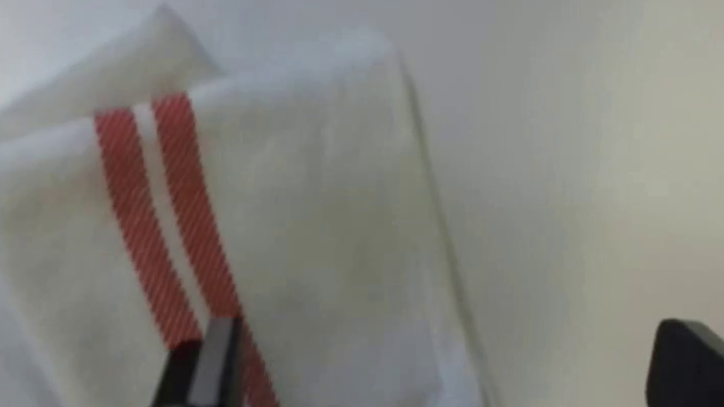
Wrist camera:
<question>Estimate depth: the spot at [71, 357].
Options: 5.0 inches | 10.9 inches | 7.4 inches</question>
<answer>7.4 inches</answer>
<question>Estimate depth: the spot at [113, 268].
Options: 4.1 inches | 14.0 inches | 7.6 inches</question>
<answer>7.6 inches</answer>
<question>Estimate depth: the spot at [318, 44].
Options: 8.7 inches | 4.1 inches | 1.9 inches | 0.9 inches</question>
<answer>8.7 inches</answer>
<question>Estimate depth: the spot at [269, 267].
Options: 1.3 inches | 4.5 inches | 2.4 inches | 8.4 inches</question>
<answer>8.4 inches</answer>
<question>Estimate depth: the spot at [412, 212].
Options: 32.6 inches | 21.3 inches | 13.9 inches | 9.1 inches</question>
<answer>9.1 inches</answer>
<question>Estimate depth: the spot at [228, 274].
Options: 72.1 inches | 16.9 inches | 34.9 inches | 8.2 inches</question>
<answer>8.2 inches</answer>
